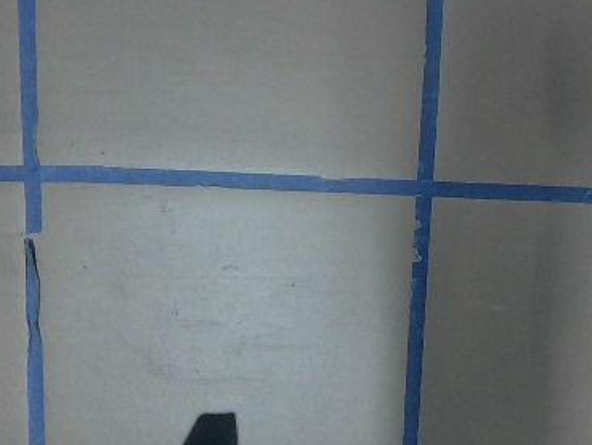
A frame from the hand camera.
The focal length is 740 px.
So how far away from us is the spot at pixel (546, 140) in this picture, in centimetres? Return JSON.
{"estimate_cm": 44.4}
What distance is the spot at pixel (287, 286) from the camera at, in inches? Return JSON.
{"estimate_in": 18.9}
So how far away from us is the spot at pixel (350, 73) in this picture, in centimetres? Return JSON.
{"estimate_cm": 45.0}
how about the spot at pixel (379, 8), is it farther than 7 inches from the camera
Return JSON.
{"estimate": true}
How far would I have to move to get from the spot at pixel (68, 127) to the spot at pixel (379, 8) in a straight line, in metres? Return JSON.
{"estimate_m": 0.205}
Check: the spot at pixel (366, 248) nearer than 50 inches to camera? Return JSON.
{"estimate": true}
